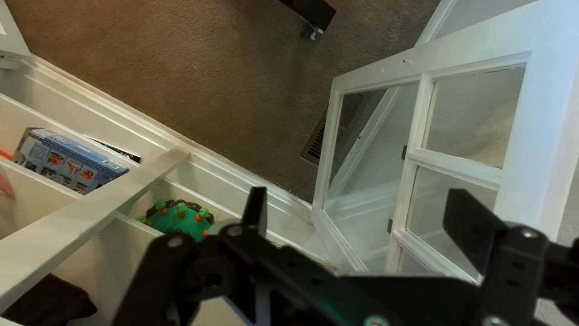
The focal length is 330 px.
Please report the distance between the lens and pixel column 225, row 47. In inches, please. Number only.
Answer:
45.4
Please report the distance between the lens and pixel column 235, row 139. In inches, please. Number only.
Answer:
47.8
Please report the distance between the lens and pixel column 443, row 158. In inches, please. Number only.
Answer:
18.1
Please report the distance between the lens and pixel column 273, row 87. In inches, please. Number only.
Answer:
47.3
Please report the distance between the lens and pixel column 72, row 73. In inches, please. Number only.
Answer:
43.2
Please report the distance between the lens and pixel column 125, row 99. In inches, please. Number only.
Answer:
44.7
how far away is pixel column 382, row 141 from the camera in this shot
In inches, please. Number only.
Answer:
44.4
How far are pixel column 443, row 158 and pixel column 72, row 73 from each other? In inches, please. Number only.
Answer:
46.1
